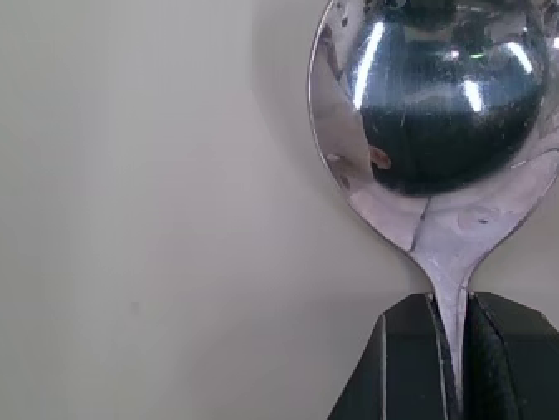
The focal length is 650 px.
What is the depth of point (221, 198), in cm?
11.4
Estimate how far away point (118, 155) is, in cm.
11.8
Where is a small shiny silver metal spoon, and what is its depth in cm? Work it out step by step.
Pixel: (445, 72)
Endpoints: (309, 104), (538, 201)
Span in the image = √((538 - 309)² + (201 - 104)²) = 249 px
Physical span ≈ 3.8 cm
Distance = focal length · physical span / span in the image = 650 · 3.8 / 249 = 9.9 cm
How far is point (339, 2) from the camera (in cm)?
10.1
